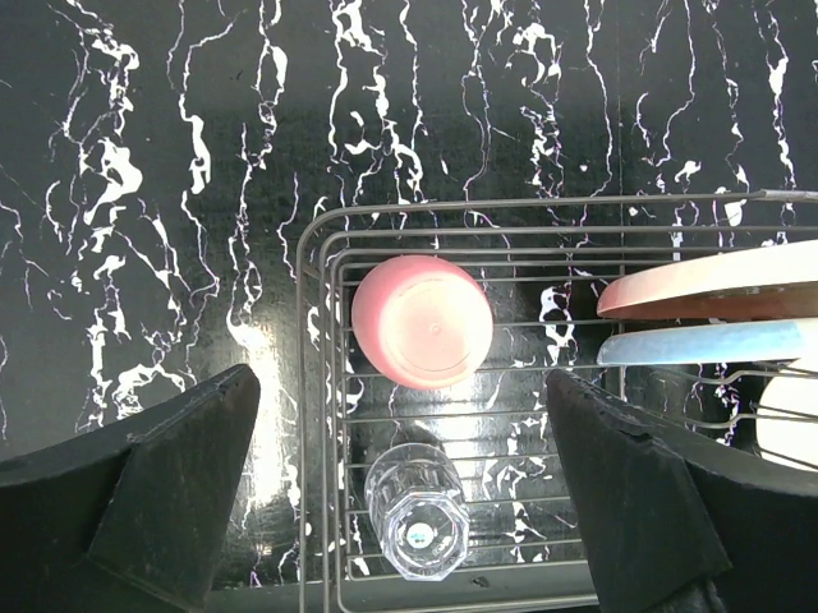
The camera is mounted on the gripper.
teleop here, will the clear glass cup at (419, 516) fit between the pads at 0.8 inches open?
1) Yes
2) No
2)
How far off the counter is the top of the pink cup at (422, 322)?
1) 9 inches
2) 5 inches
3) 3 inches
2)
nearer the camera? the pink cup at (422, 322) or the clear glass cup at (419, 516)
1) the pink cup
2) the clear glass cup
1)
